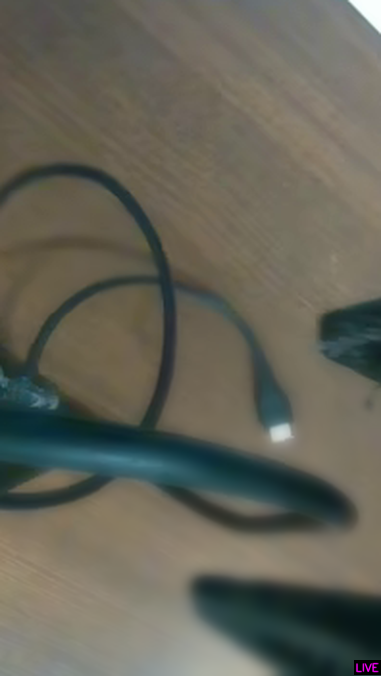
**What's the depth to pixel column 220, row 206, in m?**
0.45 m

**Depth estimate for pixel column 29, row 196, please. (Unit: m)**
0.41 m

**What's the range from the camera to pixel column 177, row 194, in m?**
0.44 m

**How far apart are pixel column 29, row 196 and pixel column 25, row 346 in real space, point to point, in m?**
0.09 m

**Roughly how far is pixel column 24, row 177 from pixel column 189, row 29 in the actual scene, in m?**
0.17 m

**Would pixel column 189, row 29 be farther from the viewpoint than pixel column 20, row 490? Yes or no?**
yes

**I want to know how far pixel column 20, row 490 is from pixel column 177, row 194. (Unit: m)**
0.22 m

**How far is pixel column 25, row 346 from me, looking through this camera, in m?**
0.39 m

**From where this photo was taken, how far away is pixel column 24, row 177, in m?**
0.41 m

